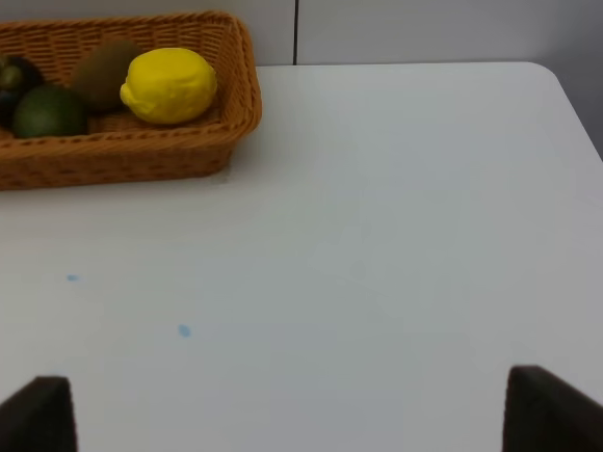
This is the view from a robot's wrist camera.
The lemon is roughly 0.083 m across.
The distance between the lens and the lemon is 0.541 m.
